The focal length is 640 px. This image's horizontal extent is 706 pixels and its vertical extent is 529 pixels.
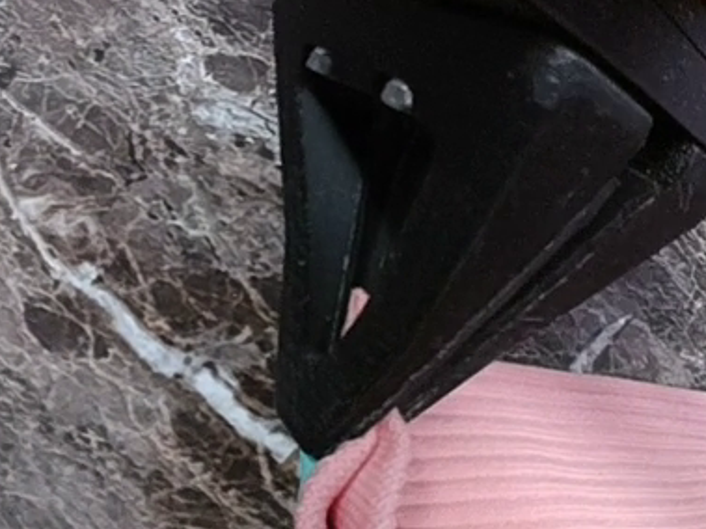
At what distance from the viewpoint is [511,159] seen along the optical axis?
0.214 ft

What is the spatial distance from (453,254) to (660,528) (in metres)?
0.090

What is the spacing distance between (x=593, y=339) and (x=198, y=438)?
10.1 cm

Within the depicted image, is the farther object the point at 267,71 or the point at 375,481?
the point at 267,71

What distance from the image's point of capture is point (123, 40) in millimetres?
160

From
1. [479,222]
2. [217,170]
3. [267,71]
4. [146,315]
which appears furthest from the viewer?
[267,71]

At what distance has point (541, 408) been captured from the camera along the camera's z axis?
12.9cm

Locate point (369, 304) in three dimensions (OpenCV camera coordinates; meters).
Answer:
(0.002, 0.006, 0.091)

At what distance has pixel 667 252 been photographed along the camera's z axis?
0.604 feet

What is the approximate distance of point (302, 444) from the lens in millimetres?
108

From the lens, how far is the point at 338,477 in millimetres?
98

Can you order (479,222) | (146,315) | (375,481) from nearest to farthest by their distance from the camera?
(479,222), (375,481), (146,315)

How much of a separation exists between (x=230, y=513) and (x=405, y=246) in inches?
2.44

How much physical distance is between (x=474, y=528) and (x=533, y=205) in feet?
0.226

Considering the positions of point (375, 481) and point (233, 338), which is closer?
point (375, 481)

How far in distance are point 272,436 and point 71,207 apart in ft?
0.216

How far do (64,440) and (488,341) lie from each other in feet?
0.253

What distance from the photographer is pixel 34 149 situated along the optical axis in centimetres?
13.4

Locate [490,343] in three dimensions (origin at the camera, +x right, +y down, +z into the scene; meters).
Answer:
(0.021, 0.012, 0.094)

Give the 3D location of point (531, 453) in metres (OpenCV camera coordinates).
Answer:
(0.036, 0.038, 0.122)

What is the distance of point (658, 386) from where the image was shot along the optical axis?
0.145m

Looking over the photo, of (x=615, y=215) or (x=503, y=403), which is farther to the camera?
(x=503, y=403)

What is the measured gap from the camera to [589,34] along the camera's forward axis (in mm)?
56
